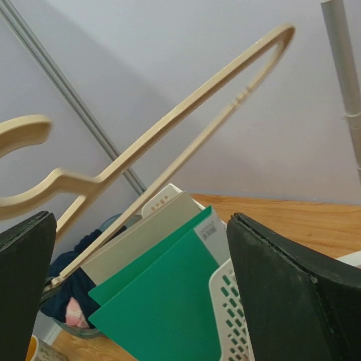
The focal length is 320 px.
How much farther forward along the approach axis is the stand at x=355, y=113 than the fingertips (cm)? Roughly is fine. I'd say 25cm.
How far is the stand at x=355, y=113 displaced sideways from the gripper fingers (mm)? About 280mm to the right, I think.
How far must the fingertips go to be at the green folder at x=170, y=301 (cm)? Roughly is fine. Looks like 40cm.
